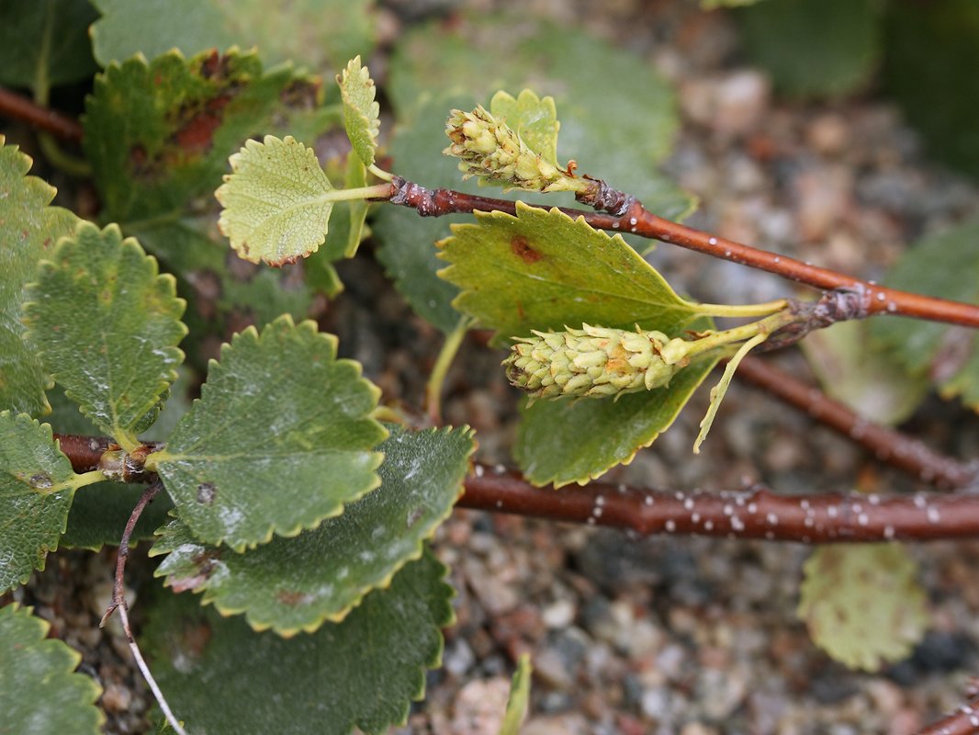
The camera is separated from the green leaf at pixel 330,547 by 0.128 m.
